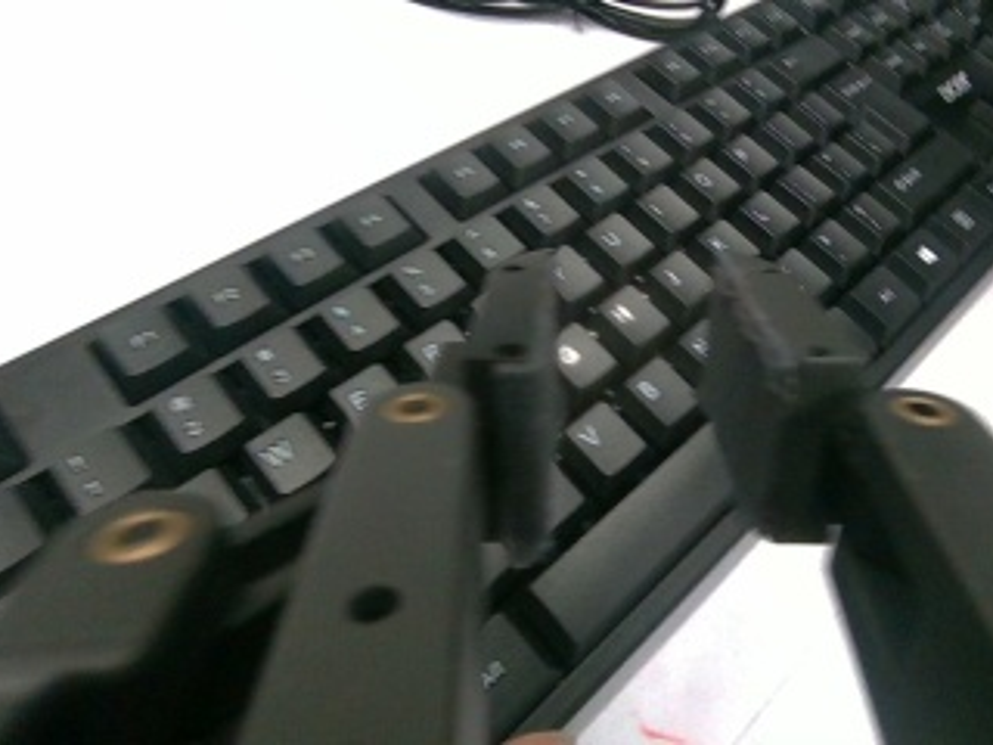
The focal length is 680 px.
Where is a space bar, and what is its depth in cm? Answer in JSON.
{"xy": [612, 566], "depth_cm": 13.5}
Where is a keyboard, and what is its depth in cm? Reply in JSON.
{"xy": [826, 141], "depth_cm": 21.6}
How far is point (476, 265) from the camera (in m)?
0.165
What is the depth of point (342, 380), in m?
0.148
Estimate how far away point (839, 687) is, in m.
0.147
